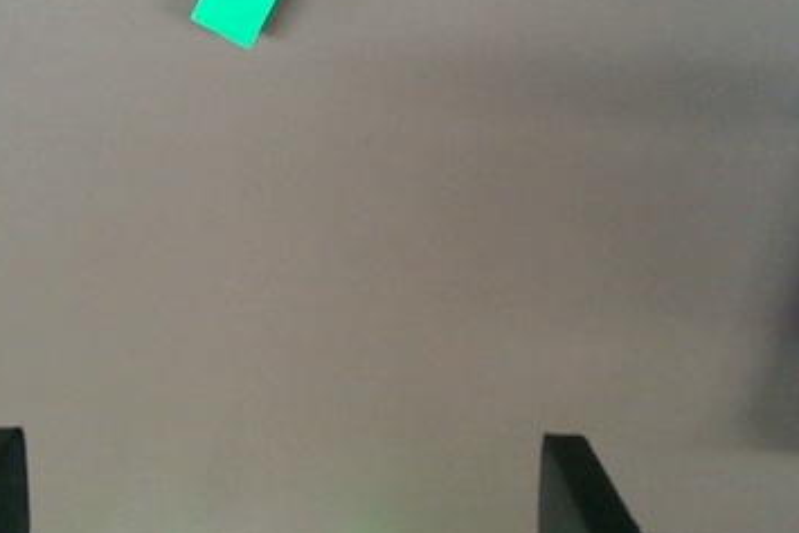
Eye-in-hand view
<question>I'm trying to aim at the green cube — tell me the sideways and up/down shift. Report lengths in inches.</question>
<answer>Move 1.8 in to the left and 4.6 in up.</answer>
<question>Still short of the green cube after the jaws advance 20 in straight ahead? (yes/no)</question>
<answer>No</answer>
